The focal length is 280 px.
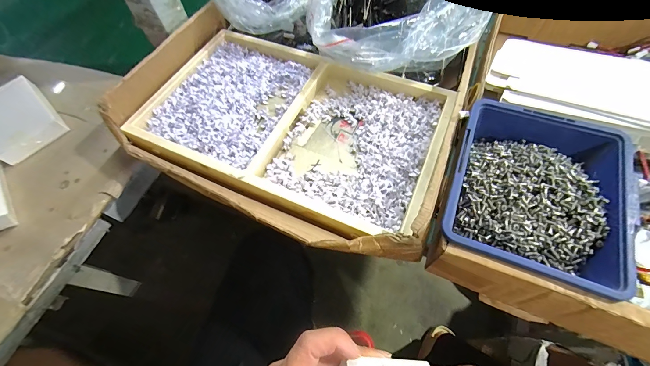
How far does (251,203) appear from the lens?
0.868 feet

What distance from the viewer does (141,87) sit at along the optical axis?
0.314 metres

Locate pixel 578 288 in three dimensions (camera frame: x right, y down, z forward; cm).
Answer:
(16.9, 7.0, 18.6)

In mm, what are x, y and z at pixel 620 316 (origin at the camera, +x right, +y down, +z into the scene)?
(189, 85, 179)

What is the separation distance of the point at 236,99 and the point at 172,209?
93.4cm

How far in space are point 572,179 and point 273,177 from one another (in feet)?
0.847

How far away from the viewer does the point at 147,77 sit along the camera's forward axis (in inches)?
12.47

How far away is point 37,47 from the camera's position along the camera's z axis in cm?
46.5

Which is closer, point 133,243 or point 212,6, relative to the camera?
point 212,6

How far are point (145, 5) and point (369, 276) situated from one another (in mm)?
907

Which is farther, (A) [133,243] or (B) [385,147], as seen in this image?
(A) [133,243]

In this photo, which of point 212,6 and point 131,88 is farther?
point 212,6

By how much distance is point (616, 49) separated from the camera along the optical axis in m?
0.356

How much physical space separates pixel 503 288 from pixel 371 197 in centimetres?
12.4

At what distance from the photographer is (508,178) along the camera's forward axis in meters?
0.232

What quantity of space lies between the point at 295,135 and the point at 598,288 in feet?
0.913

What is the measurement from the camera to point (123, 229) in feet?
3.262

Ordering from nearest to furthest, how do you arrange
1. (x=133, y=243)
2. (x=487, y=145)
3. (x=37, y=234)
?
(x=487, y=145), (x=37, y=234), (x=133, y=243)

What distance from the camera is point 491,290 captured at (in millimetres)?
222

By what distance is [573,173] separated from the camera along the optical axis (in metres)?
0.226

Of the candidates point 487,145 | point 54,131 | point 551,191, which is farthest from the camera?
point 54,131

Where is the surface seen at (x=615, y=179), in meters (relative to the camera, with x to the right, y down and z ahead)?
(0.225, -0.003, 0.217)

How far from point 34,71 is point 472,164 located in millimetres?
618
